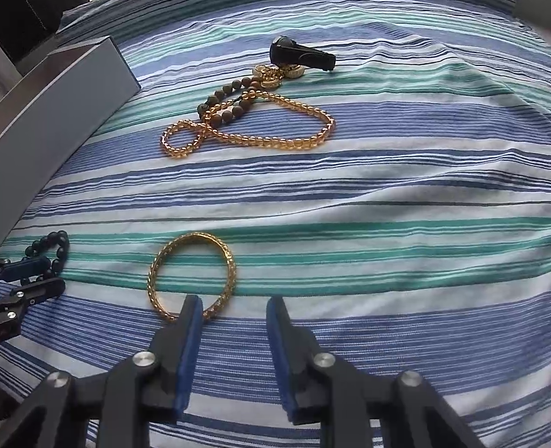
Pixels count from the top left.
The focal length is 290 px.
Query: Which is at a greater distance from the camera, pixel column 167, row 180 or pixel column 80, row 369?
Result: pixel column 167, row 180
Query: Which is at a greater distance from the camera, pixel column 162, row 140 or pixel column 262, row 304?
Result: pixel column 162, row 140
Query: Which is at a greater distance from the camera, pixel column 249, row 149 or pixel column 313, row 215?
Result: pixel column 249, row 149
